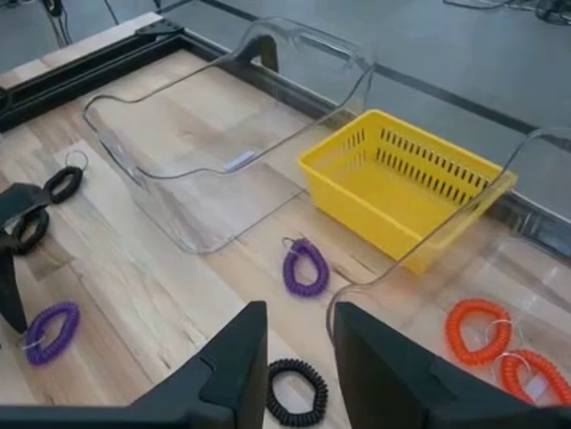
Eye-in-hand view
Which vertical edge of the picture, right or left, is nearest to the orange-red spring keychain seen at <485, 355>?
right
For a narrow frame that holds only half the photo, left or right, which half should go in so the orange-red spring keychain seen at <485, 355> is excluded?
left
